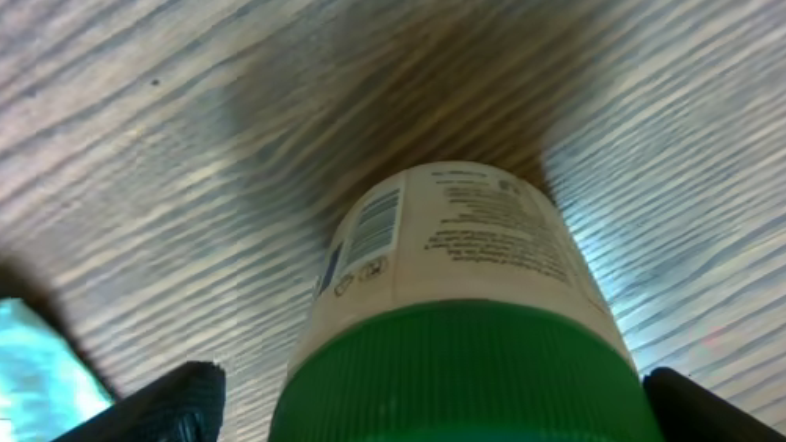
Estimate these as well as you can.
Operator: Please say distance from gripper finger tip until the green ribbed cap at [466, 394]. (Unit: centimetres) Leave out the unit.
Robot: 3.4
